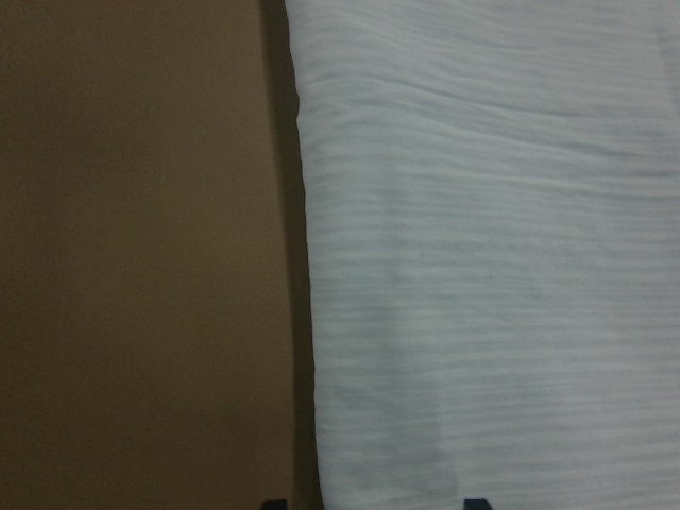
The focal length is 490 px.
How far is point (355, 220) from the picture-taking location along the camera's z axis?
0.168 m

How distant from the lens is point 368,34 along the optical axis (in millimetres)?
186

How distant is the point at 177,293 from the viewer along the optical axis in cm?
16.2

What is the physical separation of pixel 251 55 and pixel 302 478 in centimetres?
14.8

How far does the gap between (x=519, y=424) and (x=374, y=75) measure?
0.135 m

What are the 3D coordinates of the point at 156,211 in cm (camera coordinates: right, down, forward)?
(-6.1, -1.5, 16.5)

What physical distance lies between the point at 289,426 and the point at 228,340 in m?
0.034

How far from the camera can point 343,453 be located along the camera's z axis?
15.7 centimetres

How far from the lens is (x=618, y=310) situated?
0.186 m

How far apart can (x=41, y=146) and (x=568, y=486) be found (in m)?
0.214

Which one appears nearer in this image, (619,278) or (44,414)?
(44,414)

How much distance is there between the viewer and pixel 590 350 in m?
0.182

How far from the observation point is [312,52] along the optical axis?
178 mm

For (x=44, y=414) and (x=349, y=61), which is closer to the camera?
(x=44, y=414)

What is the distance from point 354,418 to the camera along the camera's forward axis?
6.26 inches

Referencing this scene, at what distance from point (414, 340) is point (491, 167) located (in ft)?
0.241

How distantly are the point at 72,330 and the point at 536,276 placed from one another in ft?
0.525

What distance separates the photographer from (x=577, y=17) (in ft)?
0.670

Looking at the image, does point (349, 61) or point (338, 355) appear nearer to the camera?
point (338, 355)

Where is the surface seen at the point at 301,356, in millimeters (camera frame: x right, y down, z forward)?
(-13, 33, 165)

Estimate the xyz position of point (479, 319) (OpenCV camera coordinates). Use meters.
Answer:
(0.049, 0.022, 0.176)
